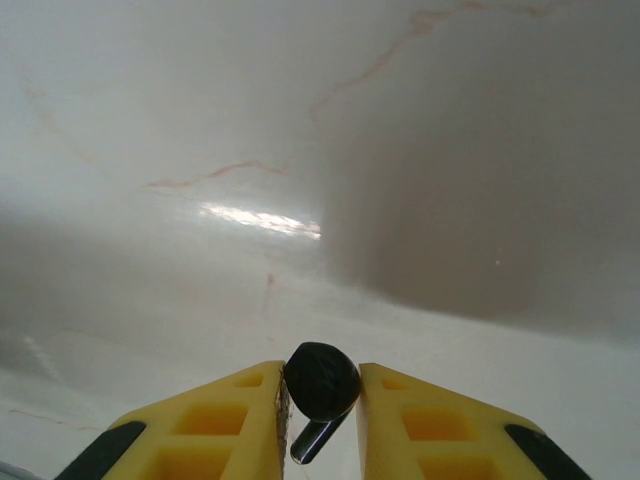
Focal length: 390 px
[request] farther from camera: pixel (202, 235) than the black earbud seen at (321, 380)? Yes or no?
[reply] Yes.
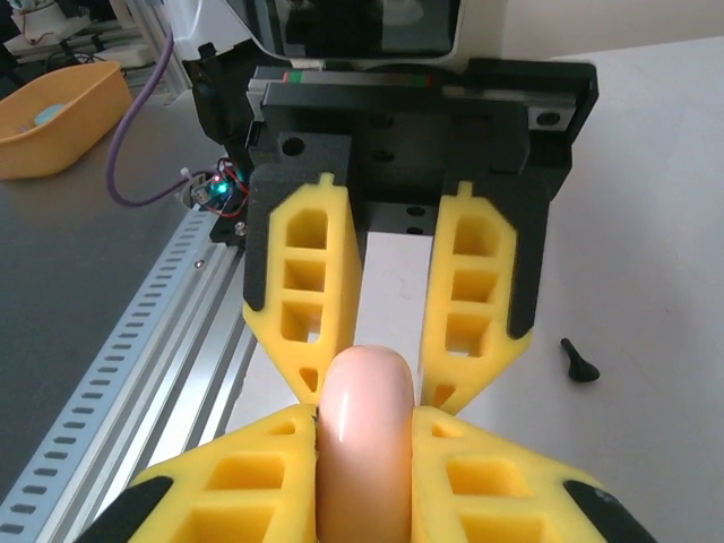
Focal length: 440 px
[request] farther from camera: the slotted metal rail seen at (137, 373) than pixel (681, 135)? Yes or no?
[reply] No.
